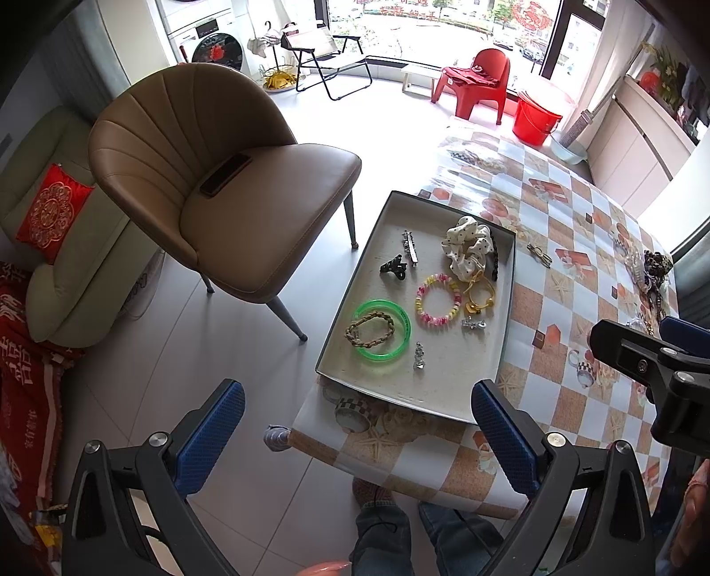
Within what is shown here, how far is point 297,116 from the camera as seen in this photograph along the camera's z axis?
1.477m

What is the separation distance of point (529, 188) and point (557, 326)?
29.5 centimetres

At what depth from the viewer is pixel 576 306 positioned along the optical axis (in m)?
0.353

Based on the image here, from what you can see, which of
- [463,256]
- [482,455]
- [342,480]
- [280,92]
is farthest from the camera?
[280,92]

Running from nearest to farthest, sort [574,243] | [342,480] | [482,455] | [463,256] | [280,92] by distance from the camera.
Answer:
[482,455]
[463,256]
[574,243]
[342,480]
[280,92]

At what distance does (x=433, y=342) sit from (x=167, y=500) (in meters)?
0.329

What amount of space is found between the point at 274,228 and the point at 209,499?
3.170ft

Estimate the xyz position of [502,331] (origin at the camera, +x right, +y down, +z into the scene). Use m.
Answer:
(0.188, 0.037, 0.322)

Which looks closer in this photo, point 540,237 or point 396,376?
point 396,376

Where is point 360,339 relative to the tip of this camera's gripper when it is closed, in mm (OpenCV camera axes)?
(4, 12, 211)

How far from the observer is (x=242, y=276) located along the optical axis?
525 millimetres

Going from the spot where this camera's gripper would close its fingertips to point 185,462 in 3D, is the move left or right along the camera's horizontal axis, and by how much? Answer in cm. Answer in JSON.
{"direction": "left", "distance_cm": 5.1}

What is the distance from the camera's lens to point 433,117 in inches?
56.51

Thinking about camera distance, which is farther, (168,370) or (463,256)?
(168,370)

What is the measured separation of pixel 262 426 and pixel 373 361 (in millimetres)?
686

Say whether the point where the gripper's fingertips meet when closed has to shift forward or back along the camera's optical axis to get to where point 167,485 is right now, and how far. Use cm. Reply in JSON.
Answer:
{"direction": "back", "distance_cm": 8.5}

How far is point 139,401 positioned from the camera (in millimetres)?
823

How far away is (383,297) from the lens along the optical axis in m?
0.362

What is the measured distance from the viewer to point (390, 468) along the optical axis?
10.98 inches

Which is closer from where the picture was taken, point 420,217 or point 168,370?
point 420,217

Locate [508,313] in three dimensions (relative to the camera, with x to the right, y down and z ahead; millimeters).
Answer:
(197, 14, 319)

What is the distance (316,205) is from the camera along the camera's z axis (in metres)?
0.590

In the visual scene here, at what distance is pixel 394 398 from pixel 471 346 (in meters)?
0.123

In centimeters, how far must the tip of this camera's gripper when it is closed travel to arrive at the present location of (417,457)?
22.4

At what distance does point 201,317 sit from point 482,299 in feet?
3.290

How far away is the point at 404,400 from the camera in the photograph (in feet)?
1.031

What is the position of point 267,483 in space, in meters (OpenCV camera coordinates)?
(-0.306, 0.607, 0.738)
